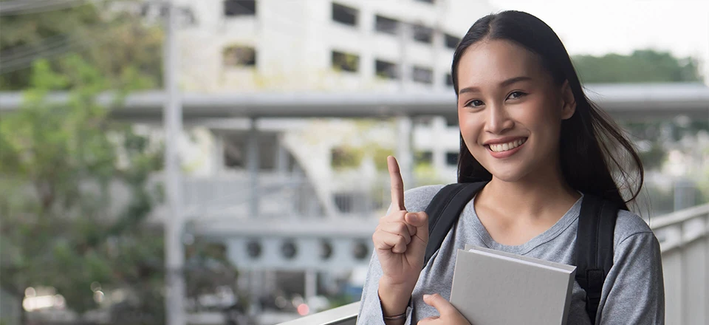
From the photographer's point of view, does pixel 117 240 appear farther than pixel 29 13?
No

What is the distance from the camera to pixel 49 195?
1605 cm

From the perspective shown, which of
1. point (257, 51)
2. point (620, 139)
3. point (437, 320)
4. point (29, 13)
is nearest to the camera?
point (437, 320)

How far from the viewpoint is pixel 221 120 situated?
16.9m

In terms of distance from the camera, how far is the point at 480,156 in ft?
3.54

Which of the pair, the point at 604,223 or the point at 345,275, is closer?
the point at 604,223

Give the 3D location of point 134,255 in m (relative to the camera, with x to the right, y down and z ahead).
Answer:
(-4.73, 1.99, 16.08)

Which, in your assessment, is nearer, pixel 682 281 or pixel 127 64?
pixel 682 281

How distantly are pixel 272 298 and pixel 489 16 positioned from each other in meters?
18.8

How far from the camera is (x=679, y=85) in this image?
13.2 metres

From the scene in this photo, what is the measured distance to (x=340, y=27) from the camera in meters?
26.5

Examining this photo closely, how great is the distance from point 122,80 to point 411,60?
543 inches

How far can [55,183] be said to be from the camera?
15852mm

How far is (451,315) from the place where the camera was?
955 millimetres

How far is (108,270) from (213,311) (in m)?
3.39

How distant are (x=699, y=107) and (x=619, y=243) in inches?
519

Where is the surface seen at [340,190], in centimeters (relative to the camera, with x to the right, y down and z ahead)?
(-31, 59, 1588)

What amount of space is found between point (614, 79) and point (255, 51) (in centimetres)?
1243

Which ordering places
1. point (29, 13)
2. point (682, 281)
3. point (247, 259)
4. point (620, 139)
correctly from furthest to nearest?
point (29, 13) > point (247, 259) > point (682, 281) > point (620, 139)

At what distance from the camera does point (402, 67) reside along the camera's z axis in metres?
19.3

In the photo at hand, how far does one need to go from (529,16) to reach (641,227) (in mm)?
331

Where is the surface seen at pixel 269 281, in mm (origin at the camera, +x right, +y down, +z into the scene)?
(-2767, 3903, 24500)

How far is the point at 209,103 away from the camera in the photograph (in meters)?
15.3
